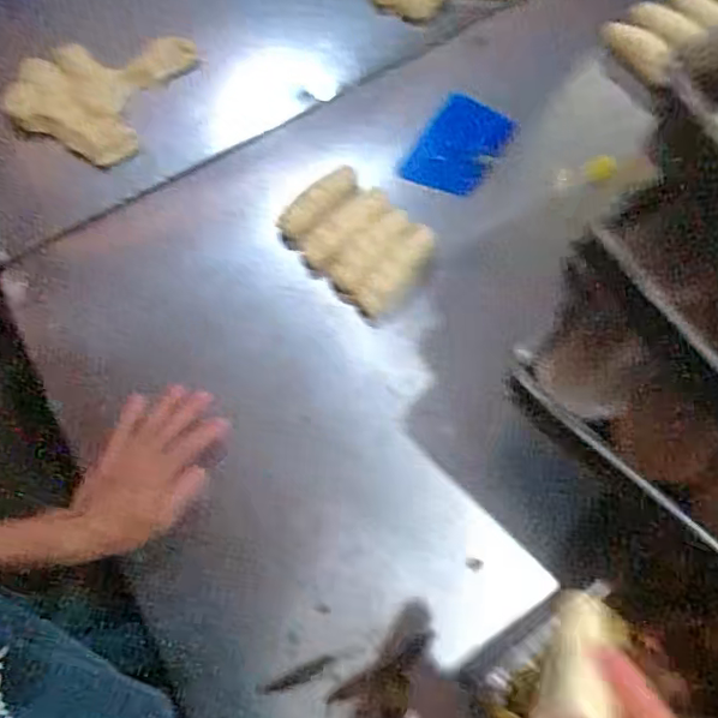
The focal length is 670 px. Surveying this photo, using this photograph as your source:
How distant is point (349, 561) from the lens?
58.0 cm

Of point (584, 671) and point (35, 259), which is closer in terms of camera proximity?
point (584, 671)

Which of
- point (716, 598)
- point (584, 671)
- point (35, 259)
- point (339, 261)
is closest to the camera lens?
point (584, 671)

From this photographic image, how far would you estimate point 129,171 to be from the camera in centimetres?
78.4

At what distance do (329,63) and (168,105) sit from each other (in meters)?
0.210

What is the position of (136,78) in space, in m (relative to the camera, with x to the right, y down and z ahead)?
(-0.270, -0.340, 0.819)

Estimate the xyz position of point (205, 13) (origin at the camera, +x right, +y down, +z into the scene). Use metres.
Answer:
(-0.218, -0.491, 0.960)

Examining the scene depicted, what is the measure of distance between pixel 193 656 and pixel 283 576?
9.4cm

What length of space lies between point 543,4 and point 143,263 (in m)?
0.583

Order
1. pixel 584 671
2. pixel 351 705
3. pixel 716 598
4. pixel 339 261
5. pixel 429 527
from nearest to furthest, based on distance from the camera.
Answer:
pixel 584 671 → pixel 716 598 → pixel 351 705 → pixel 429 527 → pixel 339 261

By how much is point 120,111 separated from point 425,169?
37.0cm

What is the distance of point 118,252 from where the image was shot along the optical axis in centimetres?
75.5

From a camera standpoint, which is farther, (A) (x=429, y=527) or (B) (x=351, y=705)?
(A) (x=429, y=527)

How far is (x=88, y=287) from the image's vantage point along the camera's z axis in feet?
2.433

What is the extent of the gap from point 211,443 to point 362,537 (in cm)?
16.4

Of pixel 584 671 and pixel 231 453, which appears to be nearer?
pixel 584 671

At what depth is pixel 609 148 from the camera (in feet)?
2.386

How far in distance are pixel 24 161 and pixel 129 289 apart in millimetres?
213

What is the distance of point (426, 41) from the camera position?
32.79 inches

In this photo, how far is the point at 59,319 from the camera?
72.6 centimetres

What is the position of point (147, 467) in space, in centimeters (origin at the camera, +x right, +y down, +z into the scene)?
(-19.4, 9.9, 61.4)

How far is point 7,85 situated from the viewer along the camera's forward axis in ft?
2.660

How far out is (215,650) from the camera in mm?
550
